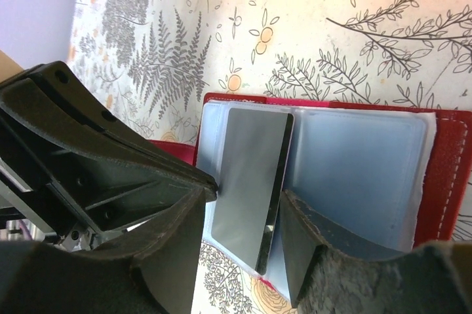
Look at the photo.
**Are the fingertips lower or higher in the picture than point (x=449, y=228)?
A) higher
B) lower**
A) higher

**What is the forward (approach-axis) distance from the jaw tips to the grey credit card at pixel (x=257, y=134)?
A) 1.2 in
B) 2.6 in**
A) 1.2 in

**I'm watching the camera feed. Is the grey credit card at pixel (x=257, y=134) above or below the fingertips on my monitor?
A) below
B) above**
B) above

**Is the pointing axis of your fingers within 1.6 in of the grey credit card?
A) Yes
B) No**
A) Yes

